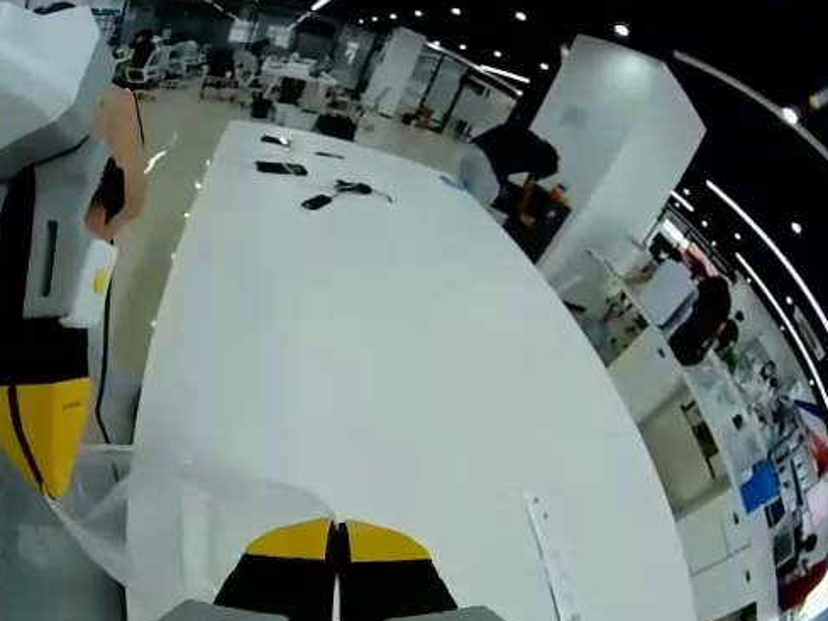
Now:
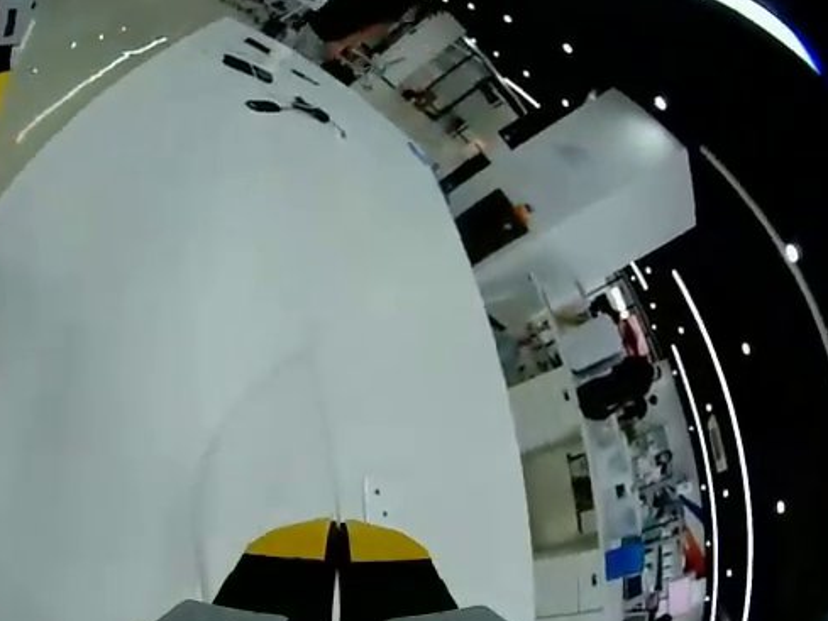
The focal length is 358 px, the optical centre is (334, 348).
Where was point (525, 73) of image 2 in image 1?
[497, 54]
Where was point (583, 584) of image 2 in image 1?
[727, 526]
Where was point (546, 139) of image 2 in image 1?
[548, 112]
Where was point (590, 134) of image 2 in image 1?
[581, 90]
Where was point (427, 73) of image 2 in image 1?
[414, 92]
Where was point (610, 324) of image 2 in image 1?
[675, 265]
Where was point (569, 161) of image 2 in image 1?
[577, 125]
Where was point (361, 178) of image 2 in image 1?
[422, 235]
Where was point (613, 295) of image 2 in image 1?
[667, 229]
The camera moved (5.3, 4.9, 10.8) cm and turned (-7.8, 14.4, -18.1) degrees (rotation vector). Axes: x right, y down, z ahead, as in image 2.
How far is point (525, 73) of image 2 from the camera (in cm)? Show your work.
Same point in image 1: (497, 54)
Lens distortion: too large to triangulate
Depth ~ 403.8 cm
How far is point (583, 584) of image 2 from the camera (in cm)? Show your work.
Same point in image 1: (727, 526)
Lens distortion: too large to triangulate
Depth ~ 137.0 cm
